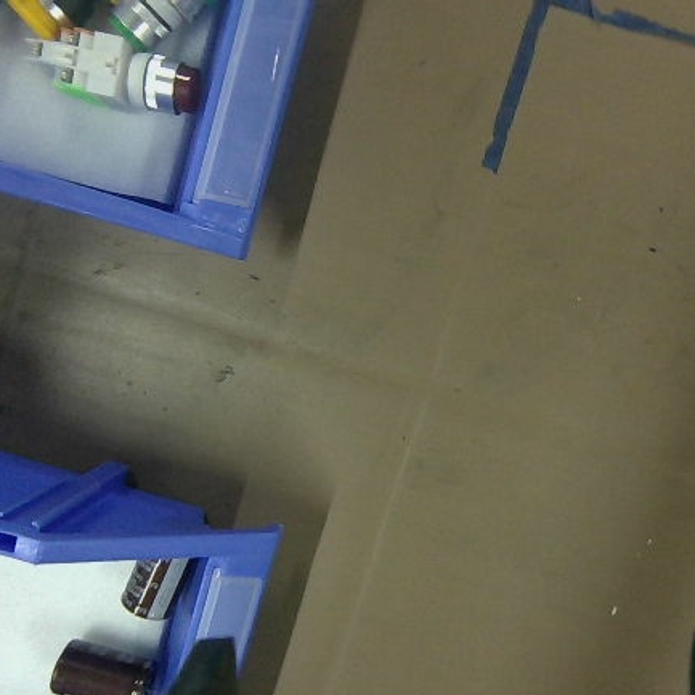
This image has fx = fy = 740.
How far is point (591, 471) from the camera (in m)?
0.464
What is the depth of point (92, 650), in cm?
43.0
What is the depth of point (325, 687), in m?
0.481
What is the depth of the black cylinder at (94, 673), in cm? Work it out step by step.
True size ≈ 5.3 cm
Edge pixels: (56, 664), (148, 686)
Apparent size = sqrt((148 - 56)^2 + (686 - 664)^2) = 95 px
Distance from the camera = focal length * true size / apparent size = 740 * 5.3 / 95 = 41.3 cm
